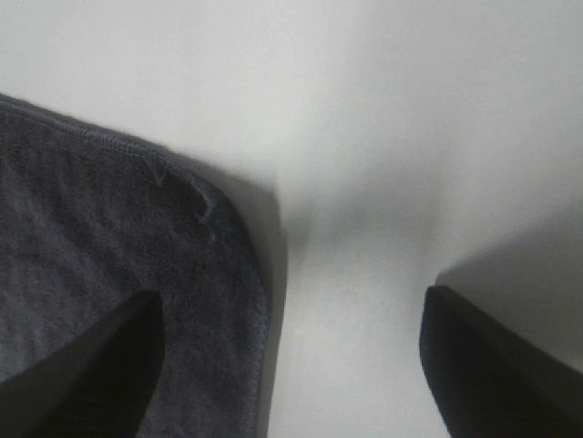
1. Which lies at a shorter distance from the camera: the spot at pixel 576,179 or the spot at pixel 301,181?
The spot at pixel 576,179.
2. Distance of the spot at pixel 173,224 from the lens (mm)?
166 mm.
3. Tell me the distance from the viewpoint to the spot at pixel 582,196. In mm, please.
105 mm.
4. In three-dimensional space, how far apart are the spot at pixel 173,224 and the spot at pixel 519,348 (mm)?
119 mm.
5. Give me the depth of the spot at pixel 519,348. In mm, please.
87 mm.
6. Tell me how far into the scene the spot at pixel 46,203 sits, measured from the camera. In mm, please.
200 mm.
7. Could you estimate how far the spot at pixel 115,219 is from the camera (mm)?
181 mm.
